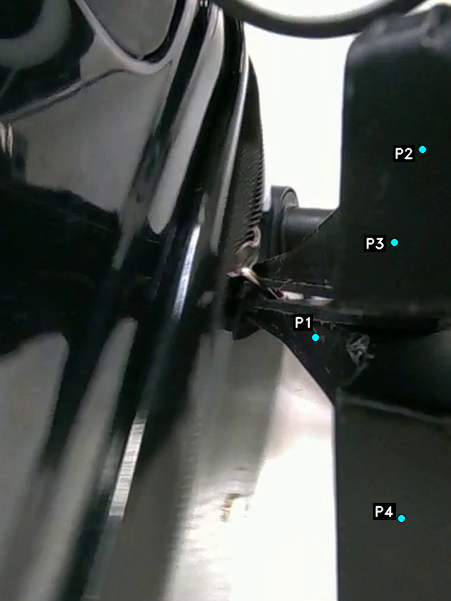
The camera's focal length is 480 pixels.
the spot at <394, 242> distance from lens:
0.031 m.
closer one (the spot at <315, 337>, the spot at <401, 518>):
The spot at <401, 518>.
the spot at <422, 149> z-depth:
0.030 m.
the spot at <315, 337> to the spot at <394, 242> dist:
0.063 m.
